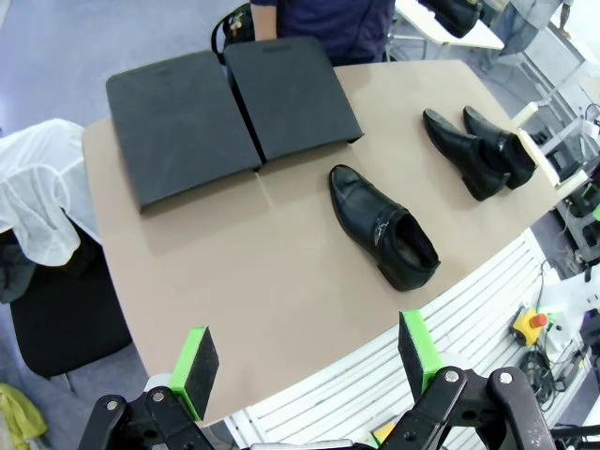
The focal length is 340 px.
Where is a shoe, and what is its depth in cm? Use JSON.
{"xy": [382, 225], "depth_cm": 55.9}
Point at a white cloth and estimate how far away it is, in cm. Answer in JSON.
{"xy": [42, 168], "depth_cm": 68.8}
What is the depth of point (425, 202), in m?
0.70
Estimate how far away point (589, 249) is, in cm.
201.0
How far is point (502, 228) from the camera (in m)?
0.75
